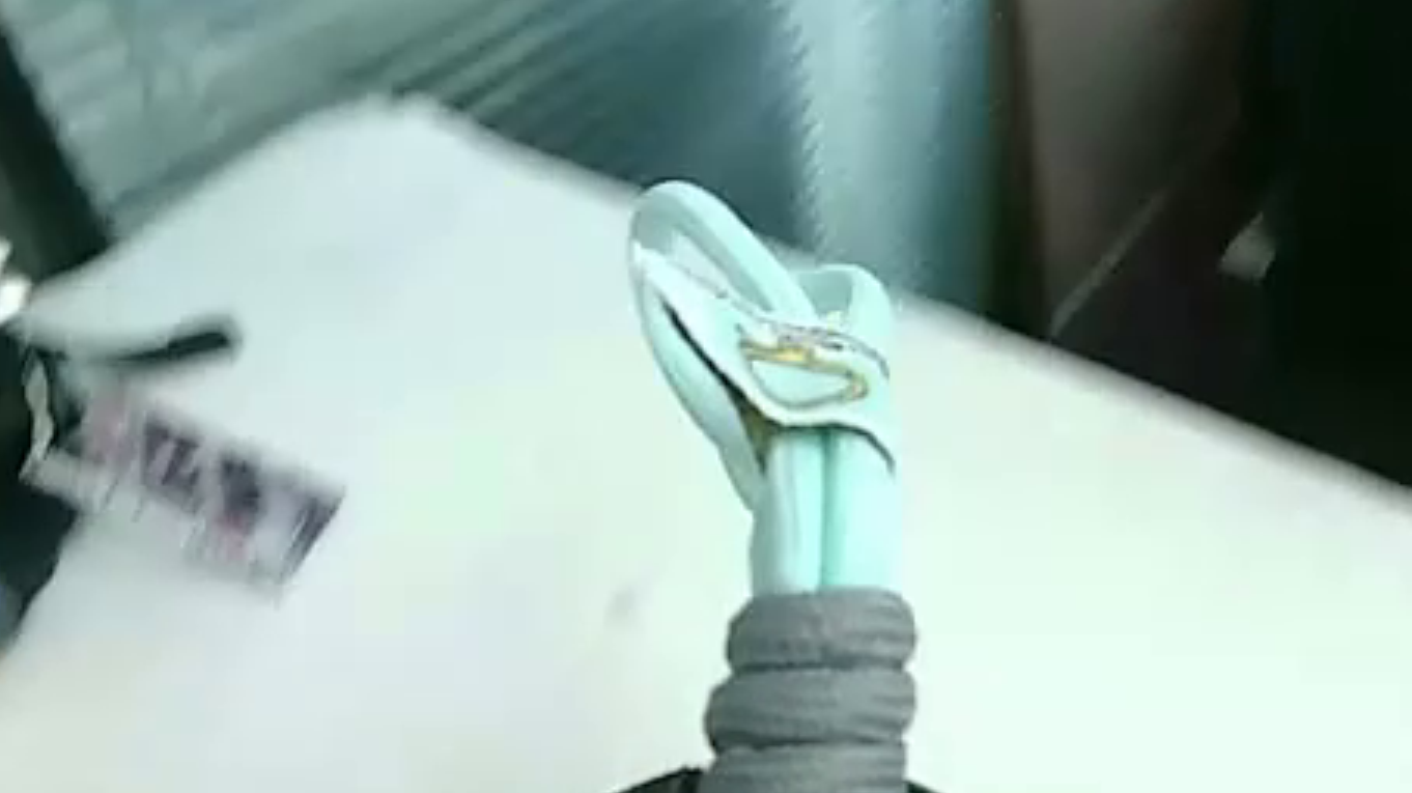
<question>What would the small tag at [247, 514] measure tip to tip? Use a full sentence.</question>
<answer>The object referred to as the small tag at [247, 514] is roughly 10 cm long.</answer>
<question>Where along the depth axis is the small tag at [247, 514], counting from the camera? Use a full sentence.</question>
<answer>The depth of the small tag at [247, 514] is 53 cm.</answer>
